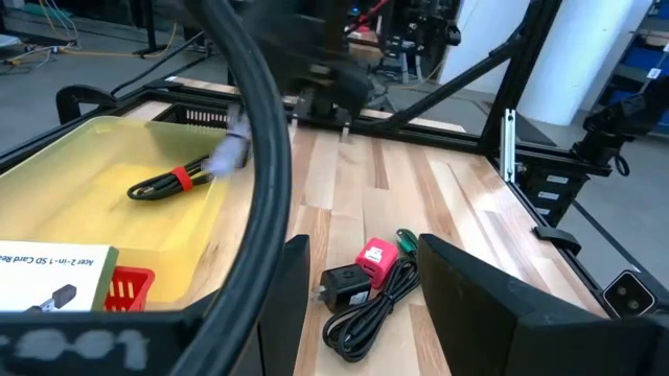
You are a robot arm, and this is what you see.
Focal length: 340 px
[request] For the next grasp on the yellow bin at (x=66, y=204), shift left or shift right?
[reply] Left
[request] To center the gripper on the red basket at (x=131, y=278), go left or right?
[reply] Left
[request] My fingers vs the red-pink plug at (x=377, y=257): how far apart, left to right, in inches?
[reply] Right: 1.2 in
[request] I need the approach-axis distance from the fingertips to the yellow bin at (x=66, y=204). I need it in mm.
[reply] 256 mm
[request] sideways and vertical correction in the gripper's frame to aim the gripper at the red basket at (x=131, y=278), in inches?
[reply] Left: 6.4 in, down: 3.5 in
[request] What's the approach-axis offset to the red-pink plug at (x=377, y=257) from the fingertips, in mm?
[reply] 207 mm
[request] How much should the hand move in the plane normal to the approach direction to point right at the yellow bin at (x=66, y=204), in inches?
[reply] Left: 12.6 in, down: 3.5 in
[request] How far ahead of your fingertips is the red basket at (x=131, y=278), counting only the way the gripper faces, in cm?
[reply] 11.4 cm
